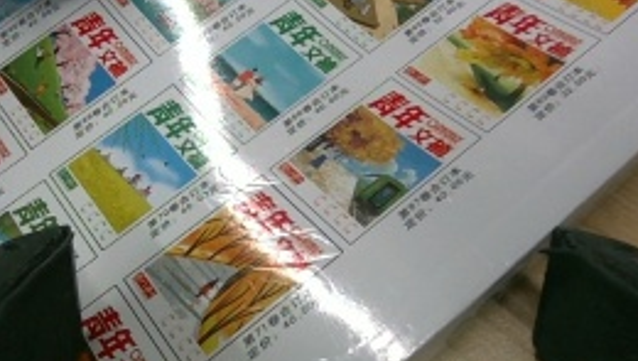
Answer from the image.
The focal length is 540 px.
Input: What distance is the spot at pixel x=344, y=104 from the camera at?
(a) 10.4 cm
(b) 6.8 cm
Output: a
